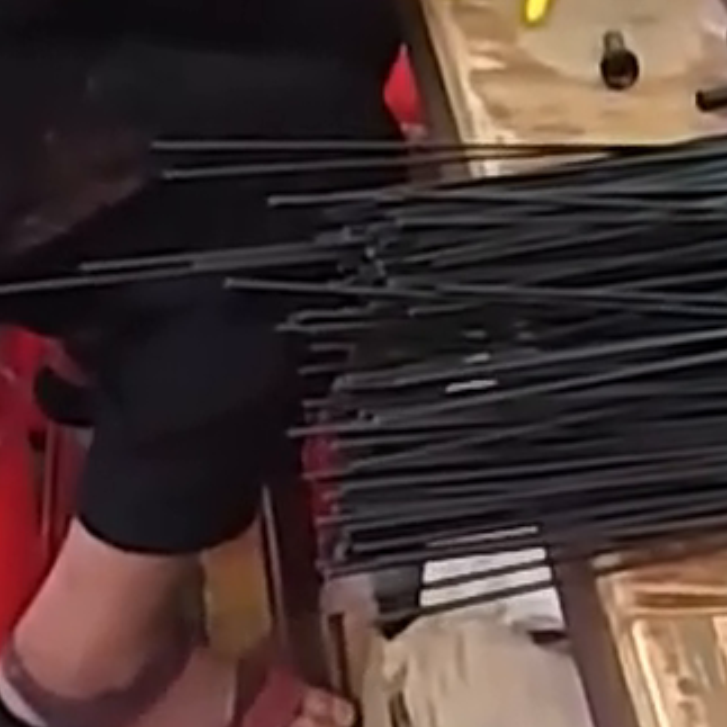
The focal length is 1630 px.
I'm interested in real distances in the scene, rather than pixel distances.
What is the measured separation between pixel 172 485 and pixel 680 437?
1.447 feet

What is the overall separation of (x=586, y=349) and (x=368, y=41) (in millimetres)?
371

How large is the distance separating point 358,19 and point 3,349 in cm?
29.9

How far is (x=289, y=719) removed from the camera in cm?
109.1

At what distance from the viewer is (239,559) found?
4.592 ft

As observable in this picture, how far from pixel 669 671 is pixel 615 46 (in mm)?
341

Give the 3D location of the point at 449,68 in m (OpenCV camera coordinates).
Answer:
(0.039, -0.136, 0.743)

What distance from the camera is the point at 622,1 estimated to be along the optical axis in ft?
2.603

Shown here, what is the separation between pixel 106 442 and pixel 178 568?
0.116m

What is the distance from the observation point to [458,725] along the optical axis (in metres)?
1.076

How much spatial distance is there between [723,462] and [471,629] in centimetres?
51.9

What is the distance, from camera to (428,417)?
62.5 centimetres

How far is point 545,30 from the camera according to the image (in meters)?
0.771

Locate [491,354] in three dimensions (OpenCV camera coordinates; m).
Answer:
(0.048, -0.003, 0.609)

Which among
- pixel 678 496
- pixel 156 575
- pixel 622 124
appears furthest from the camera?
pixel 156 575

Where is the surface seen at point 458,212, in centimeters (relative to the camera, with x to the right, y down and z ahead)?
(3.7, -5.8, 62.5)

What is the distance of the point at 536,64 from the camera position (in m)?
0.754

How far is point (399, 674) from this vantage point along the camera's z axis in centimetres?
109.4

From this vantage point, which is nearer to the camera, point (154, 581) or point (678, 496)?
point (678, 496)

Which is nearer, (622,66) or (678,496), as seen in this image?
(678,496)

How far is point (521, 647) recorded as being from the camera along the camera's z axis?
42.10 inches

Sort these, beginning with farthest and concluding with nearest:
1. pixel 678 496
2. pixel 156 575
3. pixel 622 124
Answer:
pixel 156 575 → pixel 622 124 → pixel 678 496
